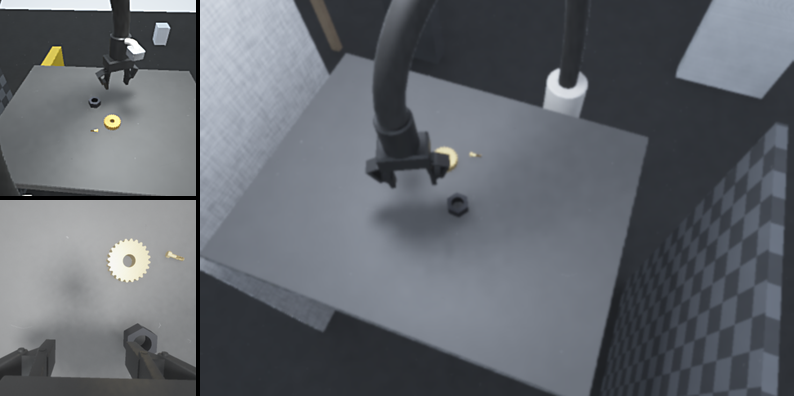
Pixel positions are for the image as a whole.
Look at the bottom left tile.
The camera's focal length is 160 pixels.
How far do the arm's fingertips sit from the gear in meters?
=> 0.127m.
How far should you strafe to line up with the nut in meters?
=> Right 0.068m.
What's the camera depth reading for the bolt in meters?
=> 0.209m.
